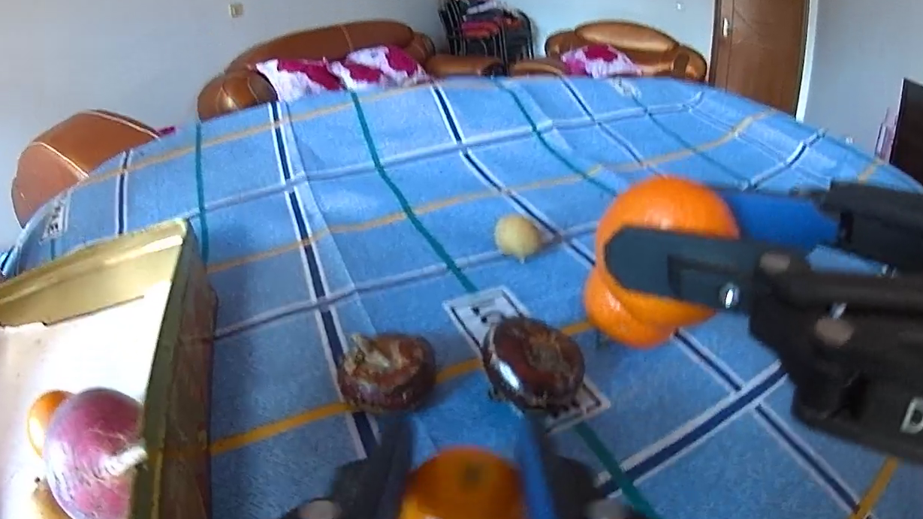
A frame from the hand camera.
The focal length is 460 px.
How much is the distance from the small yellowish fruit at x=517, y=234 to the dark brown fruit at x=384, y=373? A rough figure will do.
5 inches
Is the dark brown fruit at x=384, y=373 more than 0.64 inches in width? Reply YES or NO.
YES
